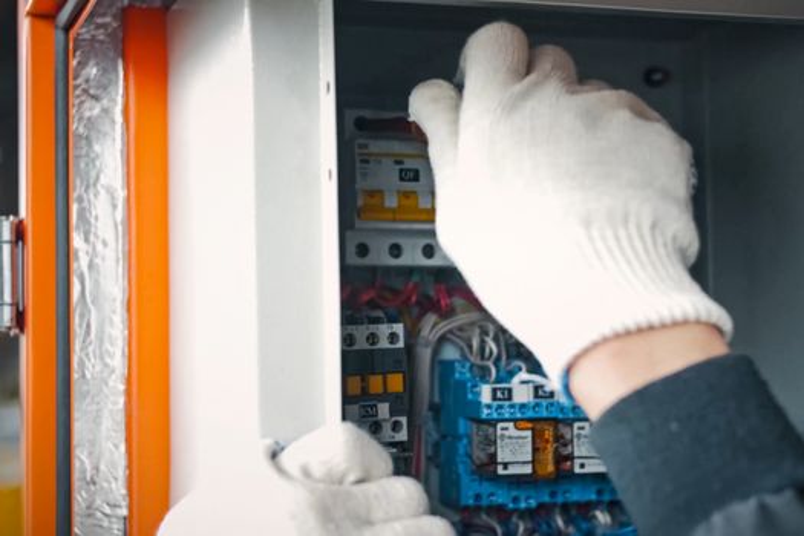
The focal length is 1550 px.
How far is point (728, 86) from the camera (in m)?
1.08
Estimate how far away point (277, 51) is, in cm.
79.8
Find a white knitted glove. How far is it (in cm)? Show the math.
Position in the image: (561, 198)
Edge pixels: (463, 54), (650, 326)
Size in the image = √((650 - 463)² + (326 - 54)²) = 330 px
Real size ≈ 16.0 cm
Distance from the camera = focal length × real size / size in the image = 1550 × 16.0 / 330 = 75.2 cm
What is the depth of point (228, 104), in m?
0.82
